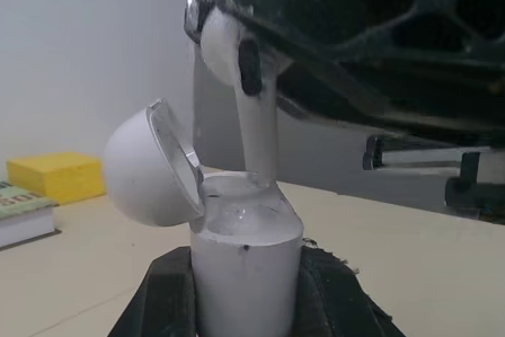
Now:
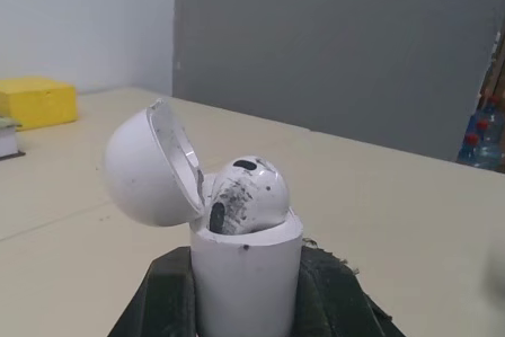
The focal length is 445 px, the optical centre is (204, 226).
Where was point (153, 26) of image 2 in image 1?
[174, 97]
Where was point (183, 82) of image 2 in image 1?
[205, 149]
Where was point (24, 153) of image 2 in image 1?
[60, 231]
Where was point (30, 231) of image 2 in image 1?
[75, 315]
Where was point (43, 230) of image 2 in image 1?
[87, 313]
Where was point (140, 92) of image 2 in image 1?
hidden
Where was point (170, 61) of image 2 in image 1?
[191, 128]
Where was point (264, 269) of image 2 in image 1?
moved
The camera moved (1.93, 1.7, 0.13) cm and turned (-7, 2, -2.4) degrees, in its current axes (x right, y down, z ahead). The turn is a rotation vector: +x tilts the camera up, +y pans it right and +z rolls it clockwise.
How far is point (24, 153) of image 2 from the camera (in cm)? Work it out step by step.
Same point in image 1: (60, 231)
Lens distortion: small
Without the rotation = (60, 231) rotated by (7, -2, 2.4) degrees = (43, 170)
Shift in x = 43 - 24 = 19 px
Pixels from centre = 43 - 204 = -161 px
Depth = (focal length * move right - pixels from centre * move ahead) / shift = (445 * 1.93 - (-161) * 0.13) / 19 = (858.85 - (-20.93)) / 19 = 879.78 / 19 = 46.3 cm
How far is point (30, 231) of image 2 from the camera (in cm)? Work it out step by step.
Same point in image 1: (75, 315)
Lens distortion: small
Without the rotation = (75, 315) rotated by (7, -2, 2.4) degrees = (58, 254)
Shift in x = 58 - 30 = 28 px
Pixels from centre = 58 - 204 = -146 px
Depth = (focal length * move right - pixels from centre * move ahead) / shift = (445 * 1.93 - (-146) * 0.13) / 28 = (858.85 - (-18.98)) / 28 = 877.83 / 28 = 31.4 cm
